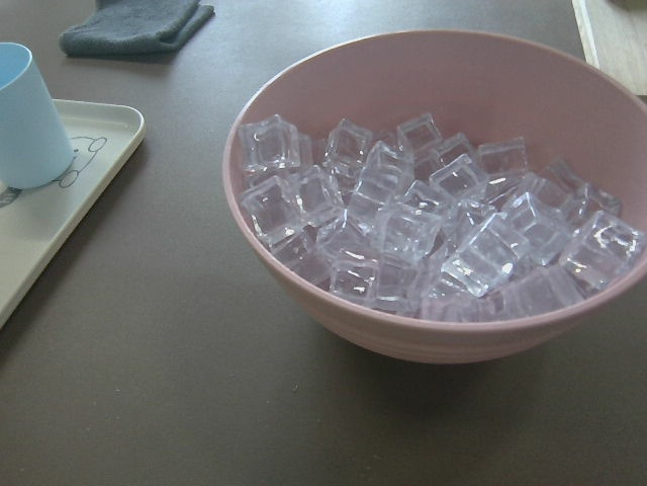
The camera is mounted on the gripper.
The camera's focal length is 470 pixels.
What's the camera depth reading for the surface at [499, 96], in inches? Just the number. 10.9
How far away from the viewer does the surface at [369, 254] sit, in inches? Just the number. 8.0
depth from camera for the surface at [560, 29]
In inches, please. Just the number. 17.5
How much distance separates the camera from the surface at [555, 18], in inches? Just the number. 18.1
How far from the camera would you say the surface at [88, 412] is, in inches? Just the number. 9.8
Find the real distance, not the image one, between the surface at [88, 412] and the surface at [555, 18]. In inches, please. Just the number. 20.2
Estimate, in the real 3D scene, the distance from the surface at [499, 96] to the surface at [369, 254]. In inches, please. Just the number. 5.6
